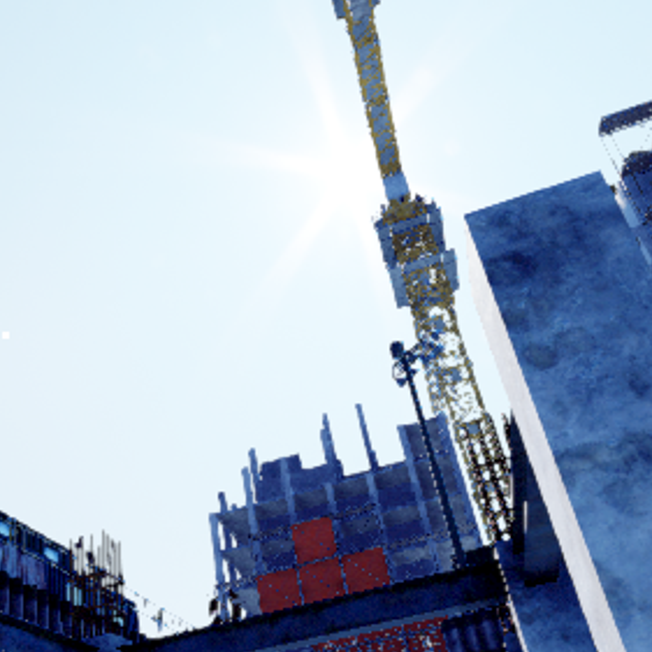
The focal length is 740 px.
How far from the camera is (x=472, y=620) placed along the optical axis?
23.5 m

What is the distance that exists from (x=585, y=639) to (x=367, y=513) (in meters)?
67.0

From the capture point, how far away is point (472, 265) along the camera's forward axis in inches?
147

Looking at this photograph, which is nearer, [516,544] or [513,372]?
[513,372]

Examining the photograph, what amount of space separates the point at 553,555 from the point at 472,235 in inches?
161

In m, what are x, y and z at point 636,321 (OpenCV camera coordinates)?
(1.21, 0.02, 3.09)

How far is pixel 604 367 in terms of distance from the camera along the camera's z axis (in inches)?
118

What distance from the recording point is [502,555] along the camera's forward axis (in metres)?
7.51

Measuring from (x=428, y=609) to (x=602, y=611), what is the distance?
17.5 ft

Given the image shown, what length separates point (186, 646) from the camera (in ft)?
25.9

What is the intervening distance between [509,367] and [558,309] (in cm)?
34

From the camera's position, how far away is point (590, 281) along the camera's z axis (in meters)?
3.24

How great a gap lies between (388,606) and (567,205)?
5532mm

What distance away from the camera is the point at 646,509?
2.67 meters

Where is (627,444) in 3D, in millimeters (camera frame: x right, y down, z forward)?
(1105, 462, 2814)

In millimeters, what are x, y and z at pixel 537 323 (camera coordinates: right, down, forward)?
(856, 22, 3185)

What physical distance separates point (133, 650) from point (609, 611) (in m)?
6.94

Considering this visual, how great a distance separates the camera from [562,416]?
2930 mm

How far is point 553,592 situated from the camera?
721 cm
